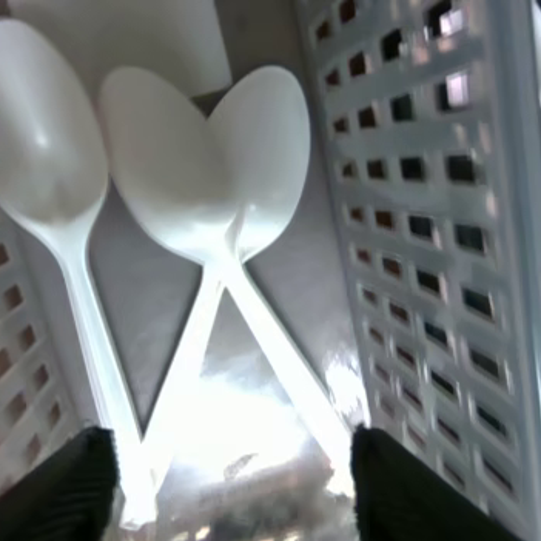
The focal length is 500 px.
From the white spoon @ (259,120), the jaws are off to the left as seen in the photo.
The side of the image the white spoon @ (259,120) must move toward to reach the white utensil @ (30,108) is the left.
